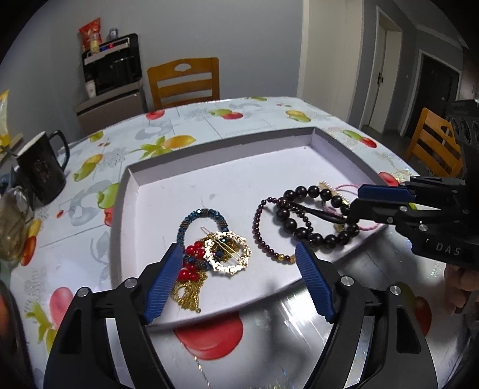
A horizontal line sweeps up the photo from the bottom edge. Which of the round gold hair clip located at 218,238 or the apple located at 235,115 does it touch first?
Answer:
The round gold hair clip.
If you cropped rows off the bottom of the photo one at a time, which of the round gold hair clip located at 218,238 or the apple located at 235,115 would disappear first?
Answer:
The round gold hair clip.
